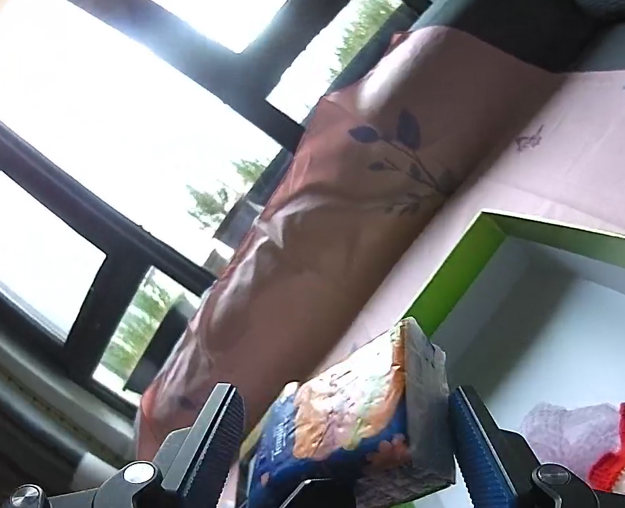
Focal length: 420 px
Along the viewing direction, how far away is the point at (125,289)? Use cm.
134.6 cm
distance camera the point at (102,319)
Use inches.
53.8 in
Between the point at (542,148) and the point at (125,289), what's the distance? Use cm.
132.4 cm
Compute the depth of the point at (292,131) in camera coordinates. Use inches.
49.6 in
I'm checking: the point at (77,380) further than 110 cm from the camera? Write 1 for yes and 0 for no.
1
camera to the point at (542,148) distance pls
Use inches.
16.7 in
